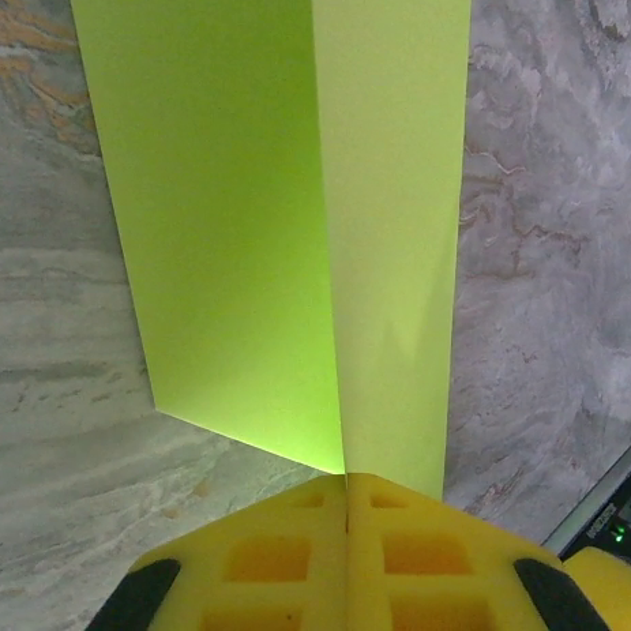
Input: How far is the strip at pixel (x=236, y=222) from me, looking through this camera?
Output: Its depth is about 7.1 cm.
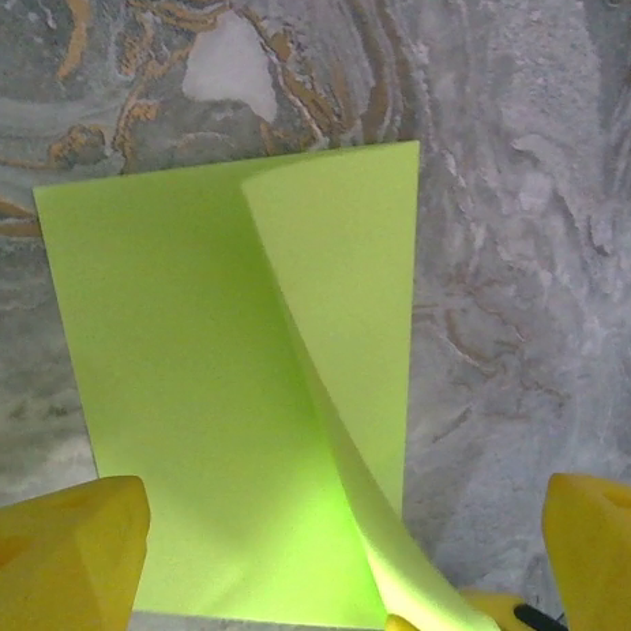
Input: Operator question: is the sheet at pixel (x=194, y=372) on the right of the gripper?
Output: no
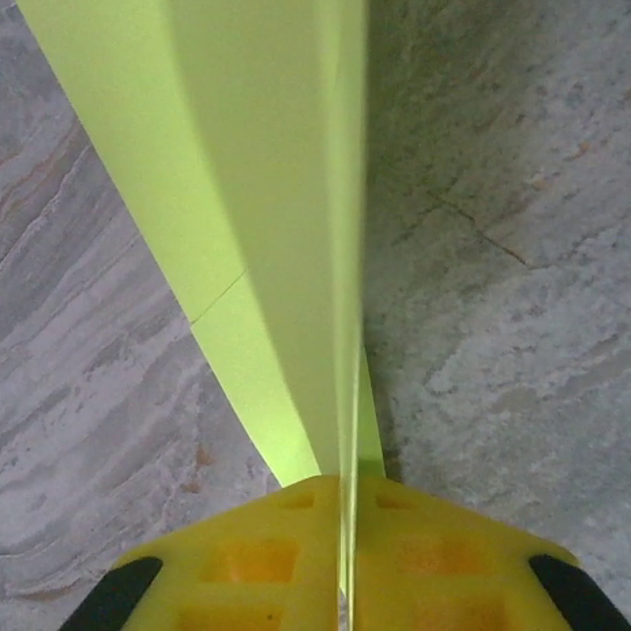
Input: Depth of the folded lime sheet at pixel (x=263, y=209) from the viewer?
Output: The folded lime sheet at pixel (x=263, y=209) sits about 10.3 cm away.
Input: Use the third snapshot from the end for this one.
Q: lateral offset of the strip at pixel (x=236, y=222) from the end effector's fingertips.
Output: Just about 1.5 cm left.
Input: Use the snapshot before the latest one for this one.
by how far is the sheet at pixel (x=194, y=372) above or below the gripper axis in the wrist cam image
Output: Moving 0.9 cm up aligns it.
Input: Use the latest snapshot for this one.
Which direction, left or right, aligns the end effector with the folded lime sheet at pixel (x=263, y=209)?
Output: The answer is left.
